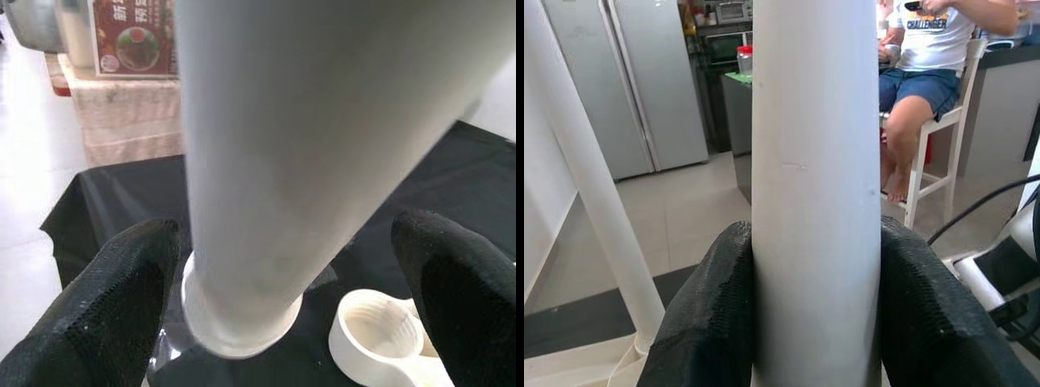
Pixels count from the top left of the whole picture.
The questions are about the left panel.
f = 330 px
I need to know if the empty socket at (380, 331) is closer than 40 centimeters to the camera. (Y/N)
Y.

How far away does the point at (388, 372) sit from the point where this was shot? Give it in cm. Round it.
The camera is 23 centimeters from the point at (388, 372).

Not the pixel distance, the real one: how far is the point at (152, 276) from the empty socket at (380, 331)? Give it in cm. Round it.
About 24 centimeters.

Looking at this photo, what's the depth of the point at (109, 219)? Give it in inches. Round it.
Approximately 15 inches.

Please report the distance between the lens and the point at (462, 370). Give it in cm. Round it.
Estimated at 7 centimeters.

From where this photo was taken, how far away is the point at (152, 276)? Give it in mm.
Around 76 millimeters.

